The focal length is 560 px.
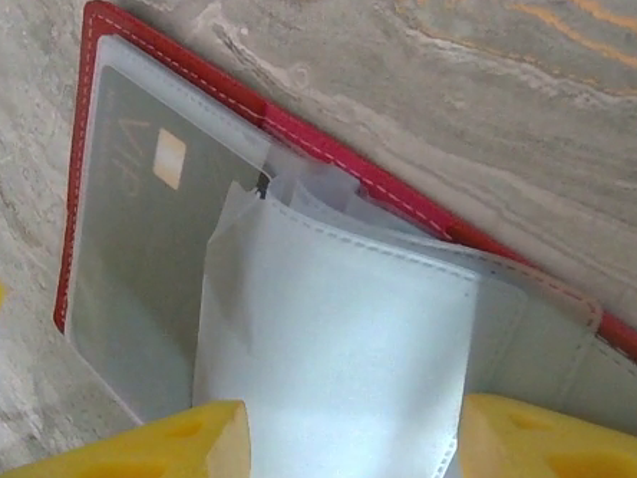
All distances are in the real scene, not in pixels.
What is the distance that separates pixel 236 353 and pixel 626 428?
0.242 feet

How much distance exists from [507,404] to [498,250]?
2.4 cm

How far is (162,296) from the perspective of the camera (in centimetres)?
15.1

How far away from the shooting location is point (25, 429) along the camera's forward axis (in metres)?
0.242

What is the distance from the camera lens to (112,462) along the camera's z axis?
75 mm

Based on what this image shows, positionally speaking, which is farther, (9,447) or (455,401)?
(9,447)

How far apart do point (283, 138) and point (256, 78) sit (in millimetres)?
14

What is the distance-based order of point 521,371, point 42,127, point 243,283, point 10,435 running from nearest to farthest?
point 521,371 < point 243,283 < point 42,127 < point 10,435

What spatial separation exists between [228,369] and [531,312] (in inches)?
2.61

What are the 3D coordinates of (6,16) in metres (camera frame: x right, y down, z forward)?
(-0.094, -0.067, 0.170)

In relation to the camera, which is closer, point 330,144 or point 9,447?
point 330,144

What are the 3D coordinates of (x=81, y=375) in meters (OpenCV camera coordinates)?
(-0.080, 0.046, 0.196)

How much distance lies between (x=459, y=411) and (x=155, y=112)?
92 millimetres

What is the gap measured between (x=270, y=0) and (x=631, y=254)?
0.252ft

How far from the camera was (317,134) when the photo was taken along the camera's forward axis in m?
0.104

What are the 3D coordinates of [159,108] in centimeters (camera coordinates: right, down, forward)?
(-3.6, -3.0, 12.9)

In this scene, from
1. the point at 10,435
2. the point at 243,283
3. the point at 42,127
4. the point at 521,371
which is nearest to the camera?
the point at 521,371

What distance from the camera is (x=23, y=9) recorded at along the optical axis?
0.162 metres

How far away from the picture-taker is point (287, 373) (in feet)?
0.364

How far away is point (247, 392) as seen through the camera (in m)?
0.120

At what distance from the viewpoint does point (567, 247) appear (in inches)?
3.18

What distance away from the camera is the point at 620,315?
7.8cm

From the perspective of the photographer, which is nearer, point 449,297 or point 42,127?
point 449,297
